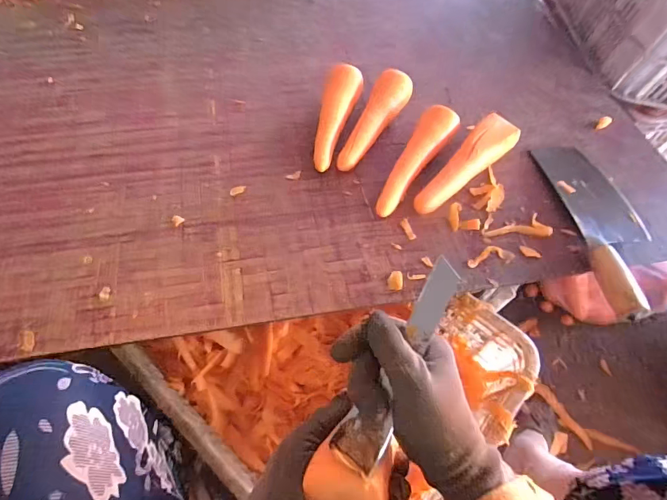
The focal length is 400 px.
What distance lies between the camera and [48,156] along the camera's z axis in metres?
0.526

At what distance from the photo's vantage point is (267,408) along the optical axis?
0.563 metres

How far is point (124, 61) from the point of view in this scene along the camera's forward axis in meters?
0.635

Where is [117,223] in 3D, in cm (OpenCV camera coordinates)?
(-26.6, -3.2, 48.1)

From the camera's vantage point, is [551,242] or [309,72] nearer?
[551,242]

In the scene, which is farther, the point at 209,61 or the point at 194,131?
the point at 209,61

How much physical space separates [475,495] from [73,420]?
302mm

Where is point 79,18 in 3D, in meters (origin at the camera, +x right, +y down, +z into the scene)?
(-0.462, -0.420, 0.708)

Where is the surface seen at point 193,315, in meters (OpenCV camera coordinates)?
(-0.151, 0.070, 0.424)

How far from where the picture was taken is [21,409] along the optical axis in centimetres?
29.5

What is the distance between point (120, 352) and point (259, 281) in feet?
0.671

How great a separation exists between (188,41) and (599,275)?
2.327 ft

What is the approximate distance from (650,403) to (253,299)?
790 mm

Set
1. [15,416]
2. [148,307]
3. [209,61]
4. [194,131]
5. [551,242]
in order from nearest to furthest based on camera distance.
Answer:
[15,416]
[148,307]
[551,242]
[194,131]
[209,61]

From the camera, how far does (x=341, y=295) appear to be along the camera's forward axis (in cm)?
44.7

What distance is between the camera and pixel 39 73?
24.08 inches

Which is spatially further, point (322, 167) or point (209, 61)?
point (209, 61)

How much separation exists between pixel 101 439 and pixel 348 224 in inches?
13.01

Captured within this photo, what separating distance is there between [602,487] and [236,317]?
18.27 inches

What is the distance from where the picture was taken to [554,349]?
816 millimetres

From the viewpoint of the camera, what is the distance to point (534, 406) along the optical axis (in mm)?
718

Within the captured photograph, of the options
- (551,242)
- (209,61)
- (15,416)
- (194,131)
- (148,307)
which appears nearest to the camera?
(15,416)

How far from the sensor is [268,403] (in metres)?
0.565
